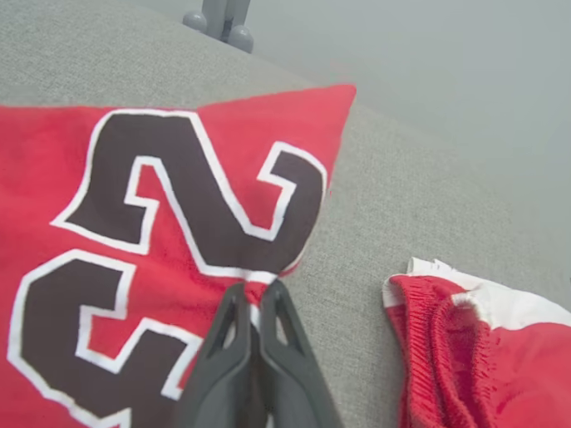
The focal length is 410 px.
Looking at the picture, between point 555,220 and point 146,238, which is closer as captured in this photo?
point 146,238

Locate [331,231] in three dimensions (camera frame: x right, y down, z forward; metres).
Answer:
(0.029, 0.012, 0.272)

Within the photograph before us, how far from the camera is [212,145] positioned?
4.72 inches

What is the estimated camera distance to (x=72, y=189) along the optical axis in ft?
0.411

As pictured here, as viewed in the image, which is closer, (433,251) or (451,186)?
(433,251)

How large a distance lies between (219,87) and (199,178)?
23.4cm

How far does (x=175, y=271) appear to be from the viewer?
0.112 m

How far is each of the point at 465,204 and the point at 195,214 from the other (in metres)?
0.294

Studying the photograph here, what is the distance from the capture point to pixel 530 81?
63.1cm

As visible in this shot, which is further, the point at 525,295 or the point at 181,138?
the point at 525,295

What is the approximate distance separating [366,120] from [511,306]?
0.203m

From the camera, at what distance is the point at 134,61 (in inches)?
12.32

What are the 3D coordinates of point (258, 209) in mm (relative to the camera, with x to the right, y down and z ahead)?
(-7, -1, 112)

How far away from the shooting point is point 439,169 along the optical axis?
1.234 feet

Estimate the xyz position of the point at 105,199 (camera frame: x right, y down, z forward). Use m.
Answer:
(-0.055, -0.005, 0.121)

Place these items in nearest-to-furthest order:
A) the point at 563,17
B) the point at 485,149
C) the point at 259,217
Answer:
the point at 259,217 → the point at 563,17 → the point at 485,149

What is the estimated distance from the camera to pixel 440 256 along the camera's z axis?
11.66 inches

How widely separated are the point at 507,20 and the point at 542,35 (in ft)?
0.167

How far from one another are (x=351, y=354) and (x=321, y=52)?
0.563 meters

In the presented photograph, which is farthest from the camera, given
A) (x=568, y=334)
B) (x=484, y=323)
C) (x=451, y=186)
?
(x=451, y=186)

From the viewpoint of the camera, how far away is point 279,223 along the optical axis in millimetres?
112

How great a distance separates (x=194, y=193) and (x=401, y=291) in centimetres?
16.2

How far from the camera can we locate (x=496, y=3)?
582mm
